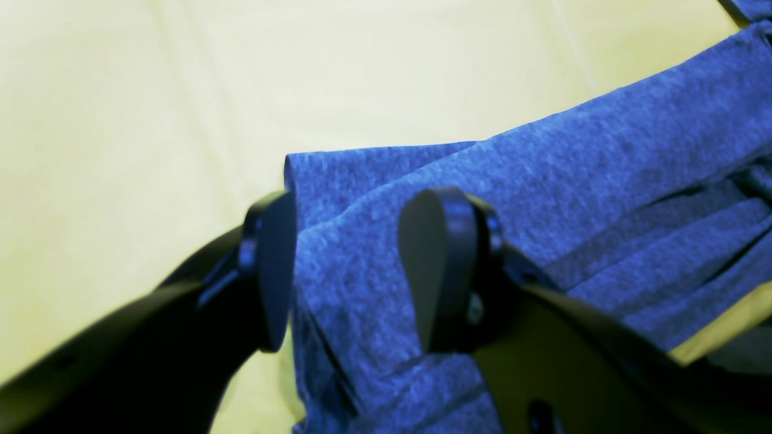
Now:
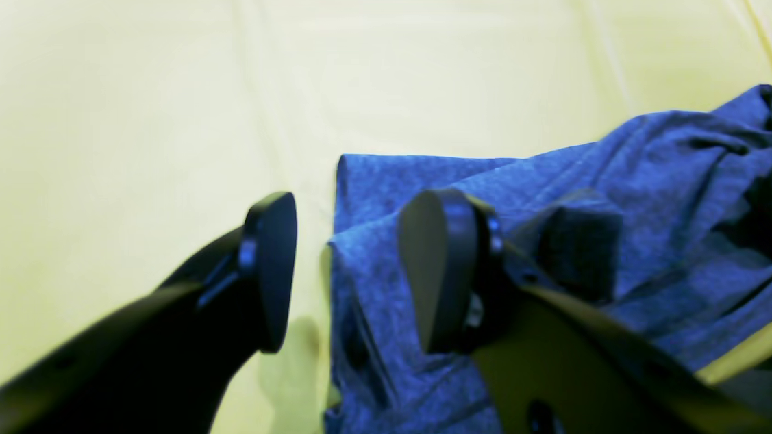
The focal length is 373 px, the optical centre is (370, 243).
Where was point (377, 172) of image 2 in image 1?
[325, 170]
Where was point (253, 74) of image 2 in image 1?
[185, 80]
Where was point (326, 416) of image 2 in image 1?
[294, 432]
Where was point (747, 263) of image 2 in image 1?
[728, 226]
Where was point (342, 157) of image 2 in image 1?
[287, 157]
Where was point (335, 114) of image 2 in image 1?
[277, 114]
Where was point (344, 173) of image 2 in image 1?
[291, 174]
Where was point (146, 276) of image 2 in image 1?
[89, 305]
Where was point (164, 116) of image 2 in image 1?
[94, 134]
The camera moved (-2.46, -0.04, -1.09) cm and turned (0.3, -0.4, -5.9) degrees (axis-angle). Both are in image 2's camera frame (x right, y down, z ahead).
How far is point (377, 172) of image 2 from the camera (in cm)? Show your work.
Same point in image 1: (325, 170)
Lens distortion: small
Corrected for the turn = (325, 170) rotated by (-0.3, 0.4, 5.9) degrees = (335, 168)
Disparity in x = 335 − 377 = -42 px
Pixels from centre = 335 − 370 = -35 px
Depth = (focal length × move right − pixels from centre × move ahead) / disparity = (373 × (-2.46) − (-35) × (-1.09)) / (-42) = (-917.58 − 38.15) / (-42) = -955.73 / (-42) = 22.8 cm
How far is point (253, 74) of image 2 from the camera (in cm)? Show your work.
Same point in image 1: (185, 80)
Lens distortion: small
Corrected for the turn = (185, 80) rotated by (-0.3, 0.4, 5.9) degrees = (206, 65)
Disparity in x = 206 − 253 = -47 px
Pixels from centre = 206 − 370 = -164 px
Depth = (focal length × move right − pixels from centre × move ahead) / disparity = (373 × (-2.46) − (-164) × (-1.09)) / (-47) = (-917.58 − 178.76) / (-47) = -1096.34 / (-47) = 23.3 cm
